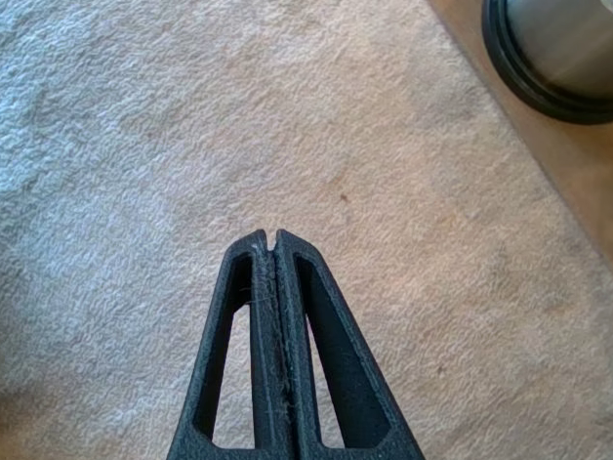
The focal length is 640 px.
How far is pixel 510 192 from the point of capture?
2.417 feet

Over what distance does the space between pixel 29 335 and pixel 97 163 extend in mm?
195

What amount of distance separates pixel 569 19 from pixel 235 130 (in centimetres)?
34.3

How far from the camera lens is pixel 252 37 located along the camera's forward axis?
72.5 cm

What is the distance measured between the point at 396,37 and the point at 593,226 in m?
0.298

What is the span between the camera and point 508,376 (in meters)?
0.696

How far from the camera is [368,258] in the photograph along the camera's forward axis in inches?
27.48

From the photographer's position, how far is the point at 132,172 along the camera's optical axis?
0.675 metres

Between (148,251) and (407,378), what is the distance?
302 millimetres

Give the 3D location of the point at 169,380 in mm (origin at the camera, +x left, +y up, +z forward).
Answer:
(143, -156, 641)

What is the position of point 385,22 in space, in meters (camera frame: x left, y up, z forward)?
(-0.083, 0.227, 0.753)

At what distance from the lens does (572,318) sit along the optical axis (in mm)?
720

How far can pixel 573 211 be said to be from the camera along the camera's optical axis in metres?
0.746

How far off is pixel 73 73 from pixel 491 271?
49.9 centimetres

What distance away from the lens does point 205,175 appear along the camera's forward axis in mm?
687

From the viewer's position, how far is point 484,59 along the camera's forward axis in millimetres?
767

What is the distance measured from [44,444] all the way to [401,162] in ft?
1.576

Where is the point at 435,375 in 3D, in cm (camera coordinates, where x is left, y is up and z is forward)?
(-13.3, -15.4, 68.5)
